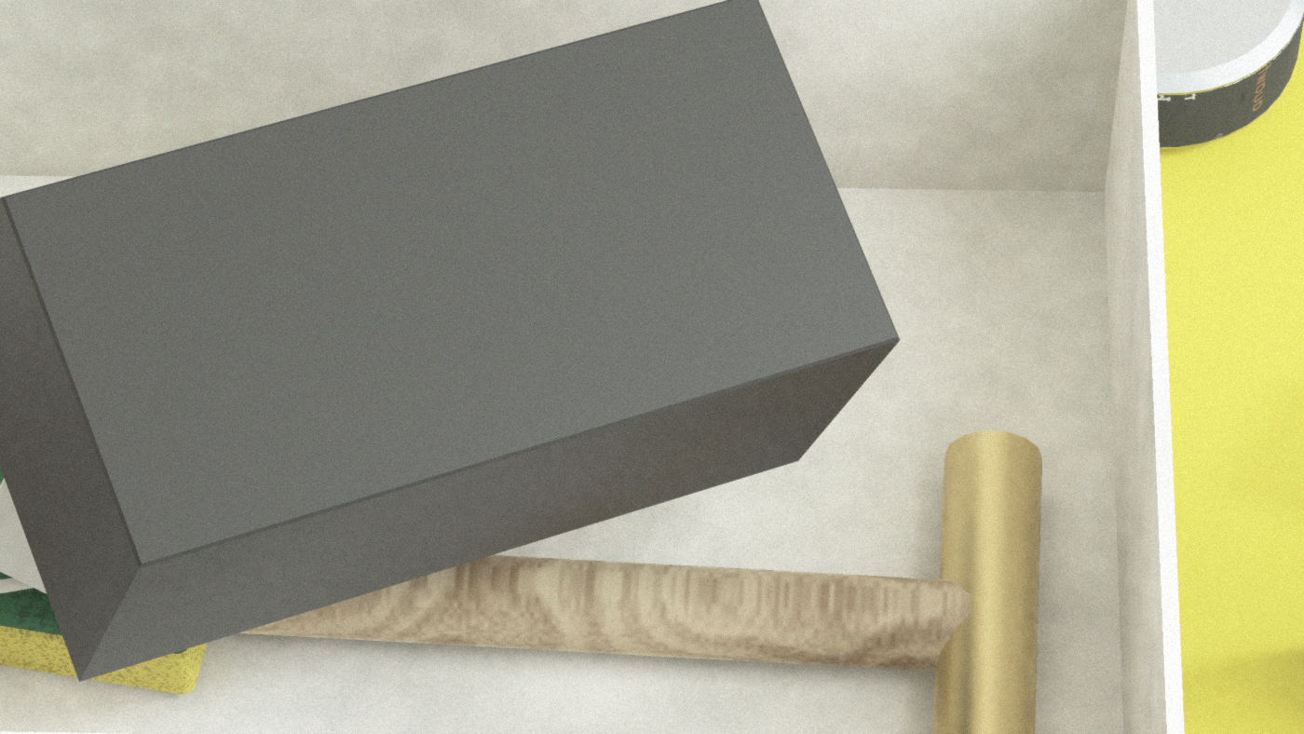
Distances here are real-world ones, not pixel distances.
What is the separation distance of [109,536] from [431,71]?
252 millimetres

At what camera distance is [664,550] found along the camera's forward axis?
1.455 m

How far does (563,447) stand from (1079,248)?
26.0 centimetres

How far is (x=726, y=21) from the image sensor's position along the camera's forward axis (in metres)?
1.346

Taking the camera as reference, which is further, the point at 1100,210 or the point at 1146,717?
the point at 1100,210

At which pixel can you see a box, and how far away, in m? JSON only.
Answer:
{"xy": [421, 331], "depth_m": 1.295}

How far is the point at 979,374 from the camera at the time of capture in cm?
148.7

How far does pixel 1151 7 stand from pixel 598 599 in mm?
217

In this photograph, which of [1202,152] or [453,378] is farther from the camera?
[1202,152]

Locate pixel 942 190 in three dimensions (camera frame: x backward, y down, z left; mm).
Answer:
(-1523, -51, -84)

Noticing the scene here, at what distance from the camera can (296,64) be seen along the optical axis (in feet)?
4.855

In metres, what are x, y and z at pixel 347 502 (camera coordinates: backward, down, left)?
(-1.274, 0.033, 0.073)

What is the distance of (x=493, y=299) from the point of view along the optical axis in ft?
4.274

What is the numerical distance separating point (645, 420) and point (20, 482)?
0.532 ft

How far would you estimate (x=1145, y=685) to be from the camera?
4.445ft

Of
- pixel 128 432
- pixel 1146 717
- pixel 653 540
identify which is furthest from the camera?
pixel 653 540

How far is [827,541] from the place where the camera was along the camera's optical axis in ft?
4.778

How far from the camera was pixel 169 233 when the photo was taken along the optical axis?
1.287 meters
